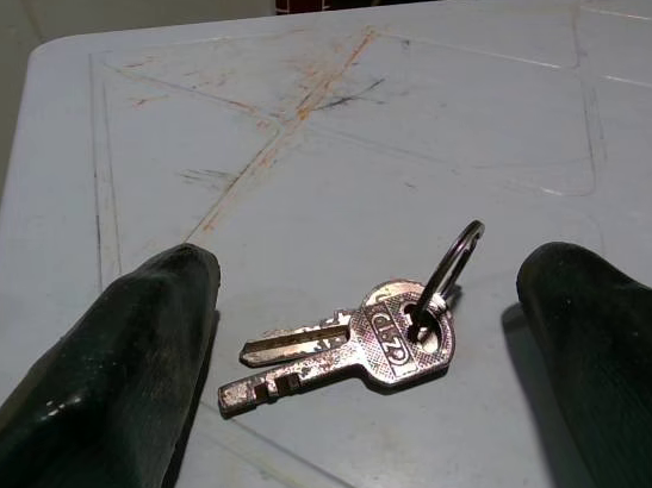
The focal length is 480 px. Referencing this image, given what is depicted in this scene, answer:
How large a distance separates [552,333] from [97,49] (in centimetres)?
23.9

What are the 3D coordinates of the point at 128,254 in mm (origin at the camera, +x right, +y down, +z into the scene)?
(-52, 3, 126)

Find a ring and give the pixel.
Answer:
(449, 266)

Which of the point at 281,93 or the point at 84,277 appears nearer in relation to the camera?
the point at 84,277

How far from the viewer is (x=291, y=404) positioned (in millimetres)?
95

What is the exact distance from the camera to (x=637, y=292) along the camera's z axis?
7.4 cm

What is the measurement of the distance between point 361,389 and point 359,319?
0.015 m

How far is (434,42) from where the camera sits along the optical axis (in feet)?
0.814

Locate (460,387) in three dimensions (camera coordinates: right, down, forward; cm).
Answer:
(2.8, 2.9, 9.8)

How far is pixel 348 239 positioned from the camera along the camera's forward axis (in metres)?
0.132

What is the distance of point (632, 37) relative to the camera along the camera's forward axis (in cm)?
26.2

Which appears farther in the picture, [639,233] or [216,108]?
[216,108]

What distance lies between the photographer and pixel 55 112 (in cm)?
18.6

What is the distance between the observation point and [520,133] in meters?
0.178

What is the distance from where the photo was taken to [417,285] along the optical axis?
0.115 meters

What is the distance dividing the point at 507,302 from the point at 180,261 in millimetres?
76

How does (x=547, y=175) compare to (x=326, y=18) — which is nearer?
(x=547, y=175)

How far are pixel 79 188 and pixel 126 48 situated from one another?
0.120m
